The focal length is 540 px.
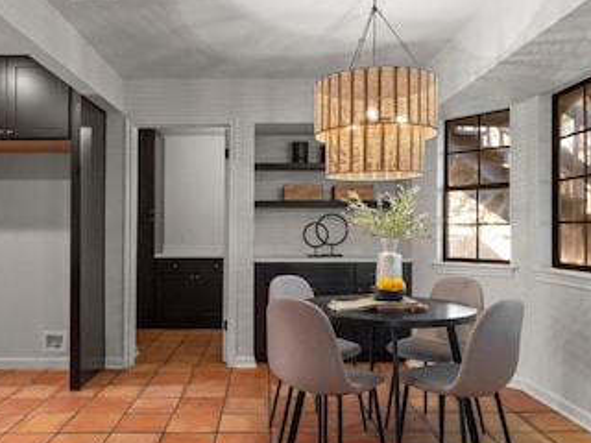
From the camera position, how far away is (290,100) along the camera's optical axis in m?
4.74

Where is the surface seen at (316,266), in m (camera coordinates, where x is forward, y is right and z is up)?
(4.75, 0.17, -0.40)

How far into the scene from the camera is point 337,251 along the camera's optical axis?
5.35 meters

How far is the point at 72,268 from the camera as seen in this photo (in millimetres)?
3838

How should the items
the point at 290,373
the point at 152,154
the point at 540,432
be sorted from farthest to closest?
the point at 152,154, the point at 540,432, the point at 290,373

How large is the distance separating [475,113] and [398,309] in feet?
7.66

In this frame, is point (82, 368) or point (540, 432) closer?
point (540, 432)

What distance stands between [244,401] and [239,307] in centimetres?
113

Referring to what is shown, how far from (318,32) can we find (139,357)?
3182 mm

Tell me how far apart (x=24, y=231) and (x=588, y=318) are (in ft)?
13.3

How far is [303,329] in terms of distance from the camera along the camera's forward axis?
92.2 inches

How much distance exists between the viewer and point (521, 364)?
13.2ft

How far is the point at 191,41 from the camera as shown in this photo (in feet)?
12.2

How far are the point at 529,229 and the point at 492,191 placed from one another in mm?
538

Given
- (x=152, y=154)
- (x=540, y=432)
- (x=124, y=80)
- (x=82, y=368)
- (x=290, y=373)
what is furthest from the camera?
(x=152, y=154)

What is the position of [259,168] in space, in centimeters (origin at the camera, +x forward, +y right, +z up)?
(522, -36, 50)

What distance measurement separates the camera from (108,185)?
14.8ft

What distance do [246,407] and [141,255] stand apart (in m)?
3.10

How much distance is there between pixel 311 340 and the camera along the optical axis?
234 cm

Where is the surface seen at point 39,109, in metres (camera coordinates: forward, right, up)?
(3.81, -1.85, 0.80)

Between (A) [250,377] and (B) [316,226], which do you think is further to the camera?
(B) [316,226]

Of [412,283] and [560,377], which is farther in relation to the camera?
[412,283]

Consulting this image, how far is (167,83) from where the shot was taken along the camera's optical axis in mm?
4626
